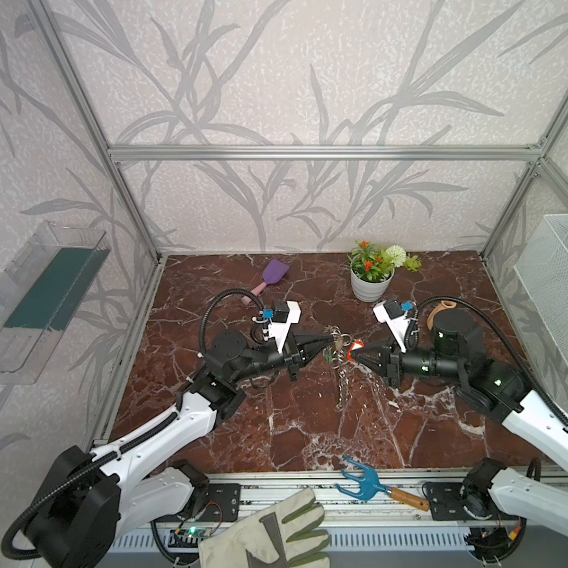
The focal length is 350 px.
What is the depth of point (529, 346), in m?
1.05
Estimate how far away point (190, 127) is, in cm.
92.3
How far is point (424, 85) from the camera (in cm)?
85.4
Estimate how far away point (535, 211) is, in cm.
102.8
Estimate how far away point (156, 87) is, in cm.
84.7
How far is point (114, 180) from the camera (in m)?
1.00
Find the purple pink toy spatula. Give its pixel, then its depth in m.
(274, 270), 1.175 m
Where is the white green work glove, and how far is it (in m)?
(289, 534), 0.709 m
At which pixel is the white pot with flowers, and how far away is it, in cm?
(371, 270), 99.3 cm
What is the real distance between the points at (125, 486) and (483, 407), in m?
0.49
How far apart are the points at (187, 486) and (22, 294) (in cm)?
49.8
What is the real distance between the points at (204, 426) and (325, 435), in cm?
38.0
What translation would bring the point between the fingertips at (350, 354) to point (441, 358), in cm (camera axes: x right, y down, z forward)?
13.9, -1.1, -8.9
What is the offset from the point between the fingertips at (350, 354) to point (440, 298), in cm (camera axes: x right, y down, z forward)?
15.0, -10.8, -5.3
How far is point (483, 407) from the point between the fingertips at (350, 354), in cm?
23.9
